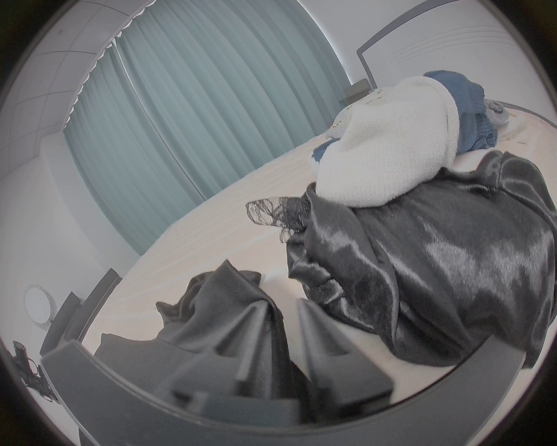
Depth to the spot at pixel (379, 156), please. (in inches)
3.4

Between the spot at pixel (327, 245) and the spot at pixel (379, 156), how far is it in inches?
2.8

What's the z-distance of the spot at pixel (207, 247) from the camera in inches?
11.9

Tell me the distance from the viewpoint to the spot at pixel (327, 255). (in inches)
3.2

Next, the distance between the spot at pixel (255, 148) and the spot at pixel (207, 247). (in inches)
45.5

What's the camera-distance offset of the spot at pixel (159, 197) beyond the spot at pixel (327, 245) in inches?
51.4

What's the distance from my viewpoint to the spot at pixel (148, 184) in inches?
51.1

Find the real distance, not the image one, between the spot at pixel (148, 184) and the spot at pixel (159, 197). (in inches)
8.1

